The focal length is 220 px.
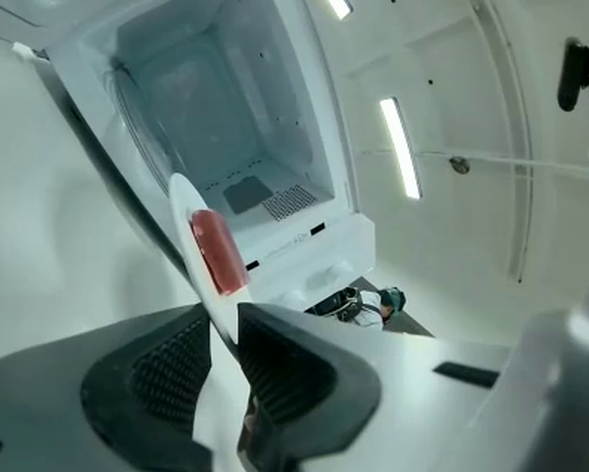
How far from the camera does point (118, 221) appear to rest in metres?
0.16

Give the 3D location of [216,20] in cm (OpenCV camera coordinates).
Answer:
(-9.5, -32.5, 22.7)

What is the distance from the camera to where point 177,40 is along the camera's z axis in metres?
0.26

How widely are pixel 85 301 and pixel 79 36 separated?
203mm

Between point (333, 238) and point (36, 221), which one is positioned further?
point (333, 238)

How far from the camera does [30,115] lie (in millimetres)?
68

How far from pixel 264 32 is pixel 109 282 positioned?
293 mm

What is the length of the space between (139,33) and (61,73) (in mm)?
152

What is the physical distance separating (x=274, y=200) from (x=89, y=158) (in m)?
0.25

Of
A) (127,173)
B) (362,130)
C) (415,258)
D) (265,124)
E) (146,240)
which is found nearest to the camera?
(127,173)

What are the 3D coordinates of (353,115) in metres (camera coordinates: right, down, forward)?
(1.166, -2.102, 3.793)

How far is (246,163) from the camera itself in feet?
1.49

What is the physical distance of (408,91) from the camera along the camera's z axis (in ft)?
8.72

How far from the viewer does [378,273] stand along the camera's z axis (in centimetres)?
351.1

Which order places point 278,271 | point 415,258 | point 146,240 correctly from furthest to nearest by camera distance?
1. point 415,258
2. point 278,271
3. point 146,240

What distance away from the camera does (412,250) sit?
3532 mm

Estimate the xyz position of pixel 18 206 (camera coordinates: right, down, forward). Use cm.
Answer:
(-13.4, -0.7, 5.6)

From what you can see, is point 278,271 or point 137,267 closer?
point 137,267

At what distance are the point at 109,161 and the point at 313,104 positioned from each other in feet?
0.71

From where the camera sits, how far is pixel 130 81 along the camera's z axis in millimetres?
204

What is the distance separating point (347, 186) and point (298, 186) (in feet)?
0.25

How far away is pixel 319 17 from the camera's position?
107.24 inches

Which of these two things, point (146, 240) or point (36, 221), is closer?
point (36, 221)
